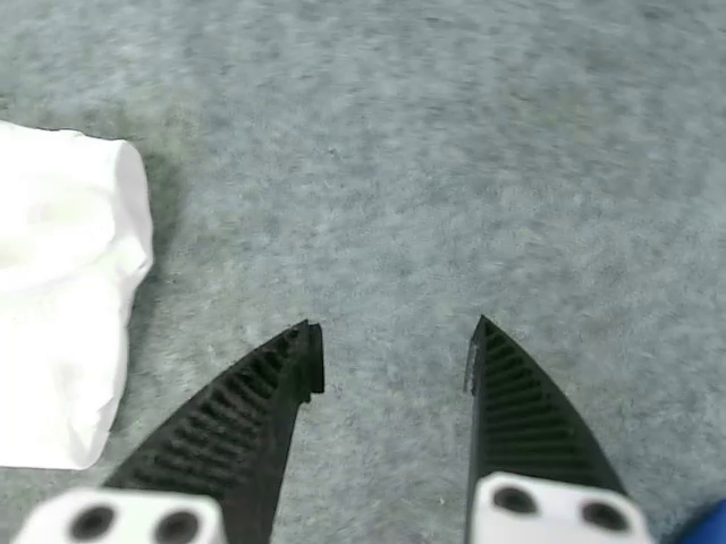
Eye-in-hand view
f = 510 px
**Quick one: depth of point (383, 115) (inches)? Return JSON.**
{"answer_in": 8.4}

**depth from camera for point (314, 400)
I need it in inches. Return JSON.**
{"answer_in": 9.1}

**Find the distance between point (346, 181) and the camera. I need it in inches. Return JSON.**
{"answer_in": 8.5}

**Compute the norm of the vector from point (314, 400) to point (383, 115). I need it in inches. Return JSON.**
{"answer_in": 5.0}

**Taking depth into account, what's the distance between point (346, 181) and point (314, 211) (inches)? Return JSON.**
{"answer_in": 0.7}

**What depth does the camera see point (717, 362) at (inches)? Return JSON.**
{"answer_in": 9.4}

